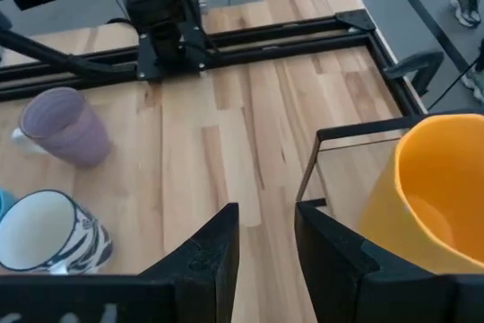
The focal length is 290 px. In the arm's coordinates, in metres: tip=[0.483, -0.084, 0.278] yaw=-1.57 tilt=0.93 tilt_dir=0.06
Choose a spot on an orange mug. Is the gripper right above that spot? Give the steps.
Orange mug: at (455, 194)
Where the gripper would land: (269, 305)
Error right in the image: about 0.131 m
Error up in the image: about 0.046 m
Image right, in the arm's axes = (cos(yaw), sin(yaw)) = (cos(-1.57), sin(-1.57)) = (0.001, -1.000)
Image up, in the arm's axes = (-sin(yaw), cos(yaw)) = (1.000, 0.001)
Move = error right * image right + error up * image up = 0.131 * (0.001, -1.000) + 0.046 * (1.000, 0.001) = (0.046, -0.131) m
Goal = tip + move = (0.483, -0.084) + (0.046, -0.131) = (0.529, -0.215) m
Distance to move = sqrt(0.046^2 + (-0.131)^2) = 0.139 m
Lined up (within 0.02 m)? 0.139 >= 0.02, so no
